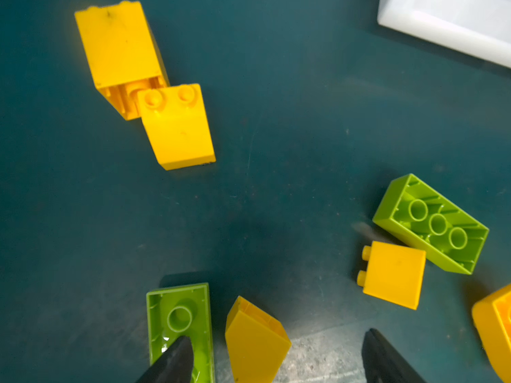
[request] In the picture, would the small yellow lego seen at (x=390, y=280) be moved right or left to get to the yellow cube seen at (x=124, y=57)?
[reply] Left
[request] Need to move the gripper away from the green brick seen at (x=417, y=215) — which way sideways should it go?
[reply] Left
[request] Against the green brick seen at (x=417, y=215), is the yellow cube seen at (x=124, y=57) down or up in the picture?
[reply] Up
